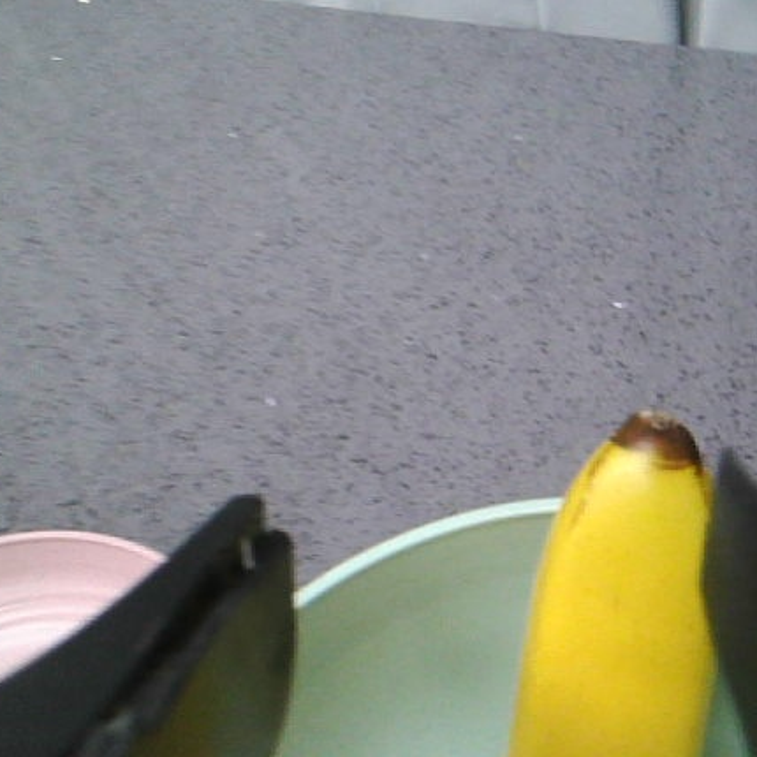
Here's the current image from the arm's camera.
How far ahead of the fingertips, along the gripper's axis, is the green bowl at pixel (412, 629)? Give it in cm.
Counting only the direction the gripper points, the green bowl at pixel (412, 629) is ahead of the jaw tips by 6.6 cm.

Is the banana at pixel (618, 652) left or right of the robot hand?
With the gripper as reference, the banana at pixel (618, 652) sits to the right.

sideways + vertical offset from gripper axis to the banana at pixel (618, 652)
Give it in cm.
The in-plane displacement from the gripper axis to the banana at pixel (618, 652) amounts to 2.3 cm to the right and 4.5 cm down.

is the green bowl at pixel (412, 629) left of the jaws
yes

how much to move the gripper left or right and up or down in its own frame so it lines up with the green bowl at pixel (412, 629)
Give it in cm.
To center the green bowl at pixel (412, 629) on the tool axis, the gripper moves 1.8 cm to the left and 6.9 cm down.

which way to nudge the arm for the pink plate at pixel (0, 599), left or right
Horizontally, the pink plate at pixel (0, 599) is offset from the gripper to the left.

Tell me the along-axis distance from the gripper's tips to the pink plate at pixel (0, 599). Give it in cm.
Looking down the gripper's axis, the fingertips are behind the pink plate at pixel (0, 599) by 14.1 cm.

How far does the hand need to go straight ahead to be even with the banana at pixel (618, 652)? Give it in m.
The gripper's remaining advance to be level with the banana at pixel (618, 652) is 0.032 m.

